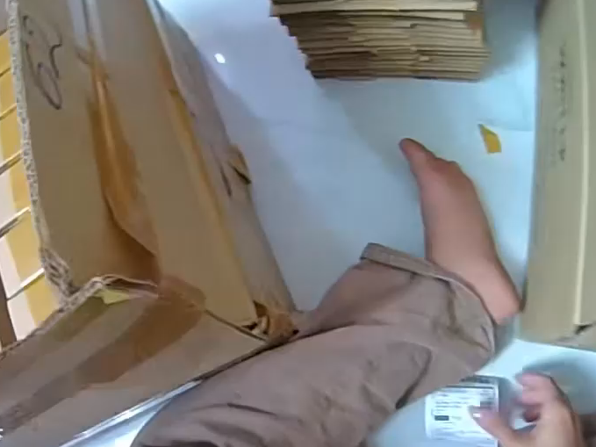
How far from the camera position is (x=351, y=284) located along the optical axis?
548mm

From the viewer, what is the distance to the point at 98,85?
326 mm

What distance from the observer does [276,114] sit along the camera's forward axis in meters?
0.679

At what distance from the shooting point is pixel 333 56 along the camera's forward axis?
2.026 ft

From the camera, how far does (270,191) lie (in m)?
0.642

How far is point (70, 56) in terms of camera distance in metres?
0.306

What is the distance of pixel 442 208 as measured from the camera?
0.542 meters

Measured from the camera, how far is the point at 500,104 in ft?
2.050
